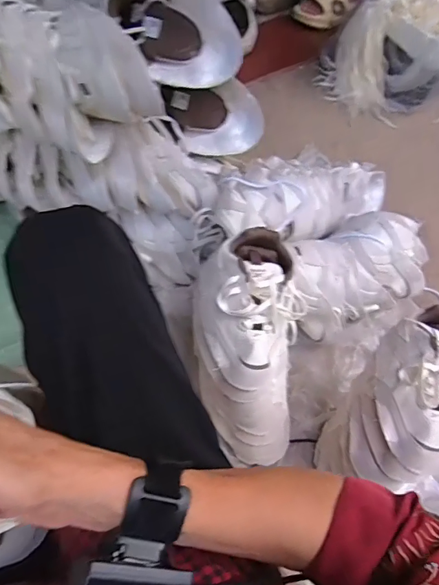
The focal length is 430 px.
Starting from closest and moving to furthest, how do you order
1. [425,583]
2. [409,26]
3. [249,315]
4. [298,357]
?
[425,583]
[249,315]
[298,357]
[409,26]

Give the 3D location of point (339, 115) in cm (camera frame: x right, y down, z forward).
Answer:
(30.0, -43.0, 111.2)

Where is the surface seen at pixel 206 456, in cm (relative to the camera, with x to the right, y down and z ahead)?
(-1.0, 13.3, 33.4)

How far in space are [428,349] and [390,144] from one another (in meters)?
0.75

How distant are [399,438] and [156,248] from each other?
504 mm

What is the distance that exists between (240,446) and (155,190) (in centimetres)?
42.9

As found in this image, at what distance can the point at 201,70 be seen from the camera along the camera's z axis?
733mm

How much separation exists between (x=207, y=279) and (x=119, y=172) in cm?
22.4

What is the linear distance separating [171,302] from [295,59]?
0.85 m

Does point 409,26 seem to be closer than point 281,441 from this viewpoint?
No

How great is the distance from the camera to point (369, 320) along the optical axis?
83.8 cm

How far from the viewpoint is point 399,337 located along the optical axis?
56.9 cm

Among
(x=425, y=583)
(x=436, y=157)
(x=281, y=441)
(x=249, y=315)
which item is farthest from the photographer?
(x=436, y=157)

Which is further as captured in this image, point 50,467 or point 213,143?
point 213,143

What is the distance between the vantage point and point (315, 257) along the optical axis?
0.70 m

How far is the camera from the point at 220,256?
1.974 ft

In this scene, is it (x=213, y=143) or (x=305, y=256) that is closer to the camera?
(x=305, y=256)

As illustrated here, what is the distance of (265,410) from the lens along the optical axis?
634 millimetres

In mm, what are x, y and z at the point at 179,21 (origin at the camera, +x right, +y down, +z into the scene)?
(-58, -413, 736)

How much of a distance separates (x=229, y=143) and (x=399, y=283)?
0.41 meters

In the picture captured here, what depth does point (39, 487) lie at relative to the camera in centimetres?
21.8

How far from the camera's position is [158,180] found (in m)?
0.70

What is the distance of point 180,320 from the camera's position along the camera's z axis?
811mm
